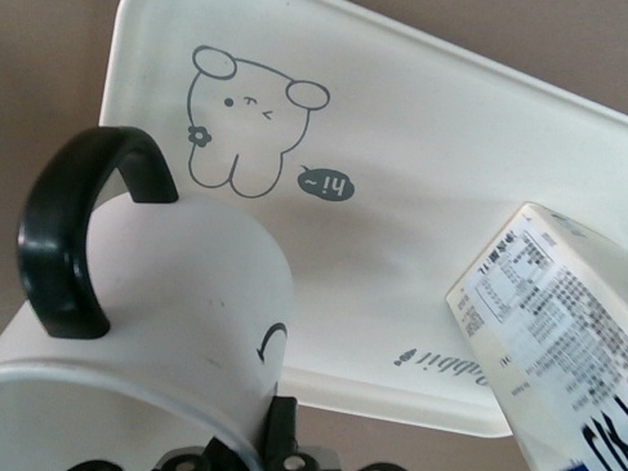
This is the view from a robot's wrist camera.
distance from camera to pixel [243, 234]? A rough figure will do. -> 17 centimetres.
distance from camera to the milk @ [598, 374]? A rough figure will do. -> 19 centimetres.
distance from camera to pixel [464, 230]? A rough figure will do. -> 26 centimetres.
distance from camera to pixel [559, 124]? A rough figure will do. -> 24 centimetres.
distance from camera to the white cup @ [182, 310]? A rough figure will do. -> 13 centimetres.
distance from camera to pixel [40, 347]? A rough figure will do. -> 12 centimetres.
